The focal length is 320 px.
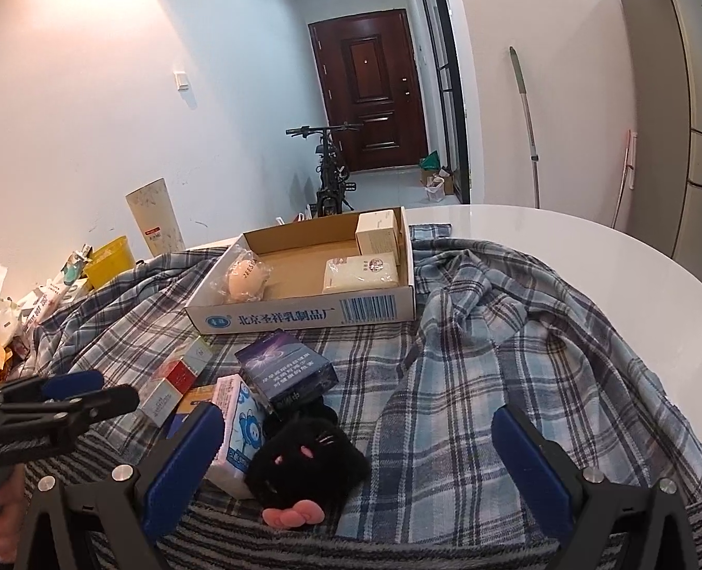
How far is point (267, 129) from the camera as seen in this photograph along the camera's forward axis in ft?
6.553

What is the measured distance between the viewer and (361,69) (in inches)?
131.53

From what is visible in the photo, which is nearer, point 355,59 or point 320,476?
point 320,476

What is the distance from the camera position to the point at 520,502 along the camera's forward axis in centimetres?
12.8

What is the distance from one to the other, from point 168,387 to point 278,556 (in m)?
0.161

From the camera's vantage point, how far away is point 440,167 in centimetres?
303.0

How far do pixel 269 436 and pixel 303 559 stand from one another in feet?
0.315

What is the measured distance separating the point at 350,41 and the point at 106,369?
167.46 inches

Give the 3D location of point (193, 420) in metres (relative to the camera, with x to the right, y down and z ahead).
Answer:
(-0.051, 0.042, 0.087)

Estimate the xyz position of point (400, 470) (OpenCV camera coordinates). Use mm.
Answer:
(30, 111, 167)

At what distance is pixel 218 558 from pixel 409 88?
429.5 cm

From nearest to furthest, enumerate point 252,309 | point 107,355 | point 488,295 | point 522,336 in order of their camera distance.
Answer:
point 522,336 < point 488,295 < point 252,309 < point 107,355

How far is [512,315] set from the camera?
24.5 centimetres

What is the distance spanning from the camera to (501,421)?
91 mm

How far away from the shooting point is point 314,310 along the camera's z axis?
292 mm

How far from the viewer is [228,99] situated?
148.1 cm

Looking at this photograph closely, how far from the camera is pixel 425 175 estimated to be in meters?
3.121

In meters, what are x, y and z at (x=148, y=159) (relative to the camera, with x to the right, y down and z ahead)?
(-0.742, -0.481, 0.944)

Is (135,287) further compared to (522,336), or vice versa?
(135,287)

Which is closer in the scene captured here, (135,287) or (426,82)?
(135,287)

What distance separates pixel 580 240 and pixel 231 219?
4.975 feet

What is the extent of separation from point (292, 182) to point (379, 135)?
193.1cm

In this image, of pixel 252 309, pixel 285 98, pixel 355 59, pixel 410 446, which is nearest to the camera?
pixel 410 446
